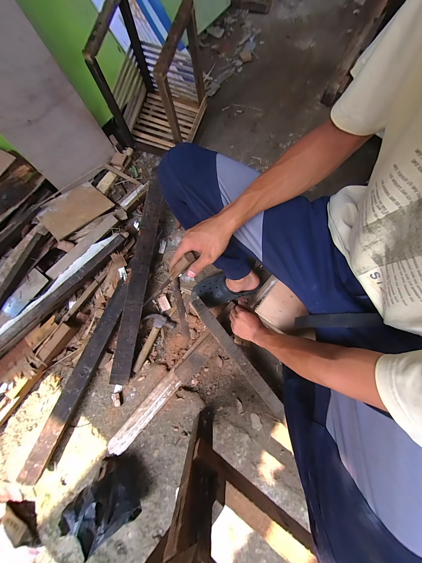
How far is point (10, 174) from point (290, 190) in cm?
96.5

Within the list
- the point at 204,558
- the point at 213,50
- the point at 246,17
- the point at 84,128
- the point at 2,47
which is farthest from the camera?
the point at 246,17

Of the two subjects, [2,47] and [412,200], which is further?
[2,47]

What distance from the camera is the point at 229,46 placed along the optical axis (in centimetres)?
112.0

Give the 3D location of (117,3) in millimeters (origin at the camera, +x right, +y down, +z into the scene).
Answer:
(-289, -858, 587)

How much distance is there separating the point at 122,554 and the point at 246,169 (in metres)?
1.15

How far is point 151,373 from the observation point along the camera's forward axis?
713 mm

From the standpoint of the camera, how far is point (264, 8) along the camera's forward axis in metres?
1.24

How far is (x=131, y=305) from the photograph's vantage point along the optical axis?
69.6 cm

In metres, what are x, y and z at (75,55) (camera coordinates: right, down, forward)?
(-0.558, -0.933, 0.786)

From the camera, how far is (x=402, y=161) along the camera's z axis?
8.38 inches

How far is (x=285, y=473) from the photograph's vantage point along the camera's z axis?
0.64m

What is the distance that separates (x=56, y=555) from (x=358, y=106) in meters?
1.33

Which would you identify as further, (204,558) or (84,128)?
(84,128)

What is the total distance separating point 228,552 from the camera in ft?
1.95

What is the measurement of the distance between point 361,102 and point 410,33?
0.192 feet

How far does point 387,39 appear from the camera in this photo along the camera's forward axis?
0.668 feet

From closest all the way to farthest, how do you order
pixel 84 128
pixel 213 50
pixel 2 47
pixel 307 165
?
pixel 307 165 → pixel 2 47 → pixel 84 128 → pixel 213 50

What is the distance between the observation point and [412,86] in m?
0.20

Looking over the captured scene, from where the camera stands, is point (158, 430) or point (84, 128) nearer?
point (158, 430)

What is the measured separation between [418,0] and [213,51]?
142.1cm

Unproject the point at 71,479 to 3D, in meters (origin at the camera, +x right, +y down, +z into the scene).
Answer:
(-0.469, 0.668, 0.642)

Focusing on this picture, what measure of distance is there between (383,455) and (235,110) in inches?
54.01
